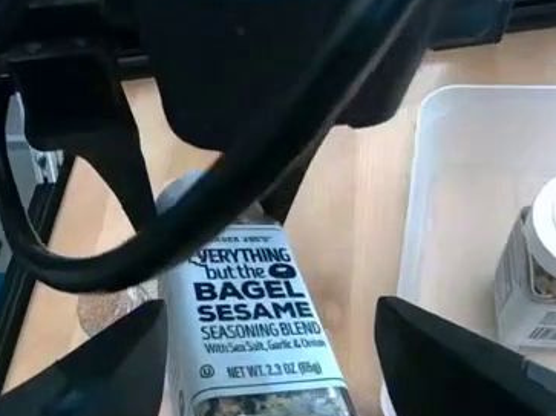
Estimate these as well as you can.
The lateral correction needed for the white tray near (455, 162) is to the right.
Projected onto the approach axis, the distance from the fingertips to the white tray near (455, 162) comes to 0.216 m.
